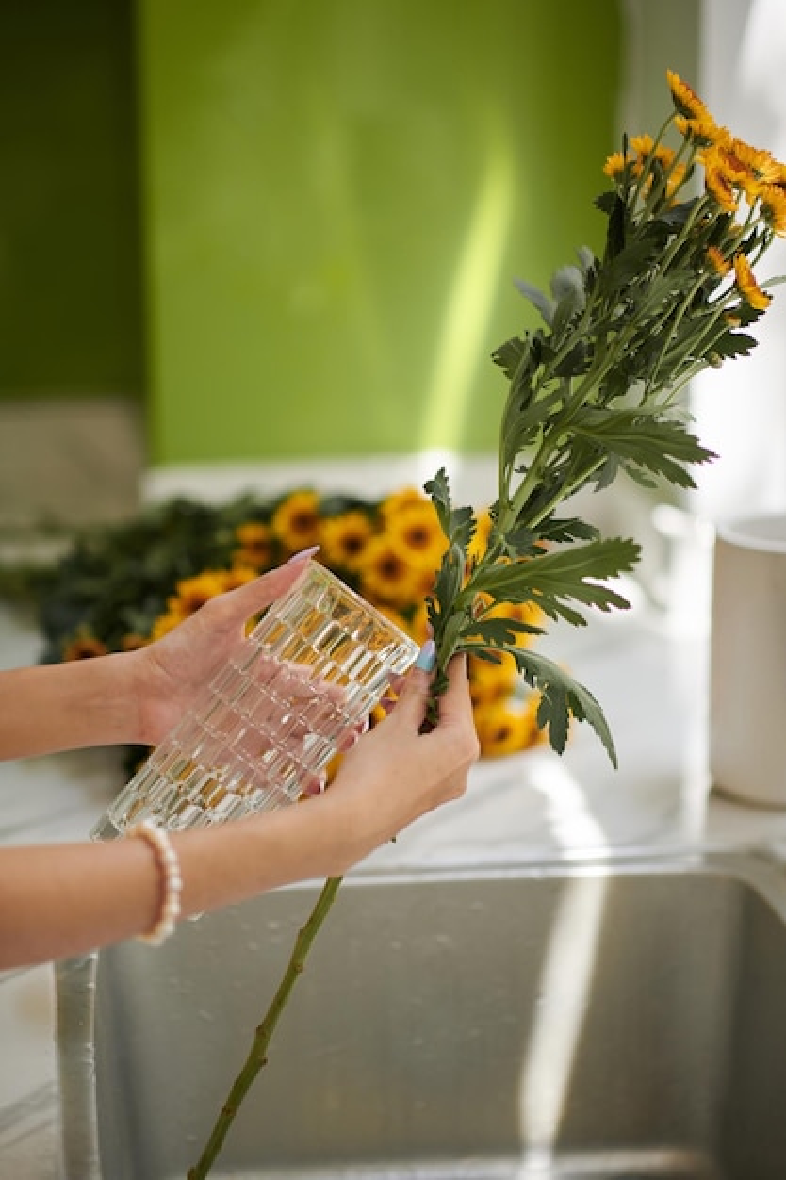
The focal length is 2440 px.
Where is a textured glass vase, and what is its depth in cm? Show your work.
Location: (270, 713)
Opposite edges: (93, 837), (376, 611)
Apparent span = sqrt((376 - 93)^2 + (837 - 611)^2) = 362 px
Real span ≈ 19.4 cm
Distance = focal length * real span / apparent span = 2440 * 19.4 / 362 = 130.8 cm
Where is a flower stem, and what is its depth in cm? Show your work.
Location: (266, 1032)
Opposite edges: (198, 1179), (338, 877)
Apparent span = sqrt((338 - 198)^2 + (1179 - 877)^2) = 333 px
Real span ≈ 17.6 cm
Distance = focal length * real span / apparent span = 2440 * 17.6 / 333 = 129.0 cm
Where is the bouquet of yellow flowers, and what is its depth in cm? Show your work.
Location: (251, 543)
Opposite edges: (66, 555), (538, 611)
Apparent span = sqrt((538 - 66)^2 + (611 - 555)^2) = 475 px
Real span ≈ 36.6 cm
Distance = focal length * real span / apparent span = 2440 * 36.6 / 475 = 188.0 cm
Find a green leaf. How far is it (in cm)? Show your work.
Location: (564, 577)
Opposite edges: (475, 589), (632, 568)
Apparent span = sqrt((632 - 475)^2 + (589 - 568)^2) = 158 px
Real span ≈ 7.9 cm
Distance = focal length * real span / apparent span = 2440 * 7.9 / 158 = 122.0 cm
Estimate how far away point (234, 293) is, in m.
2.30
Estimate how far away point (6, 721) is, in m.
1.34
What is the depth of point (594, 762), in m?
1.81
